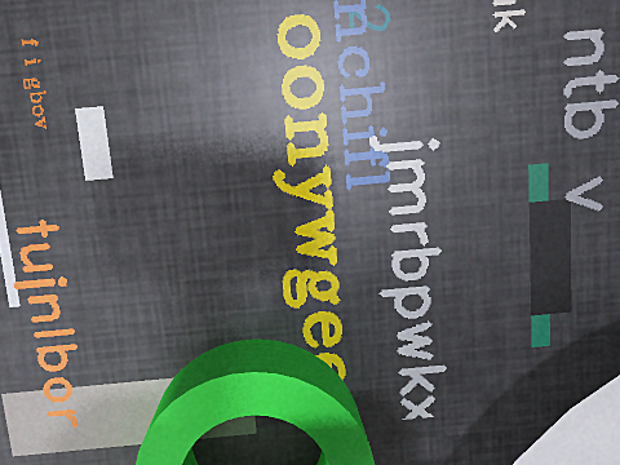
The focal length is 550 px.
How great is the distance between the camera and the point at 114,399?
12.8cm

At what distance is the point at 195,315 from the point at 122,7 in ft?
0.23

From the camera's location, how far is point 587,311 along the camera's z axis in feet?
0.44

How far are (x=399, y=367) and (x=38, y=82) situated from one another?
0.10 metres

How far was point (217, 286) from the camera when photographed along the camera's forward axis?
126 millimetres

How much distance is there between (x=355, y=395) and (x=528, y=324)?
4.4 centimetres

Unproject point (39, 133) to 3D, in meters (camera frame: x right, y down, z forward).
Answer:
(-0.059, -0.022, 0.118)

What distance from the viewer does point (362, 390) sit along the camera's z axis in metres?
0.13

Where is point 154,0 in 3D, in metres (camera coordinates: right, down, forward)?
(-0.033, -0.049, 0.115)

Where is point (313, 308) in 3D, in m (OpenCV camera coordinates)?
(0.001, 0.018, 0.128)

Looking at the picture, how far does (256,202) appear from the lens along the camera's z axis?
12.3 centimetres

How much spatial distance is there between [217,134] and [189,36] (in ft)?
0.07

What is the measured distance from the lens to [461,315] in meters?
0.13

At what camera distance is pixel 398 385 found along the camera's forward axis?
0.13 meters

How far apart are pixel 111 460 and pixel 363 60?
0.364 feet

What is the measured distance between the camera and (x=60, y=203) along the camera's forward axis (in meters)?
0.12

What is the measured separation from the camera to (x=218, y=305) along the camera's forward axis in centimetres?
12.7
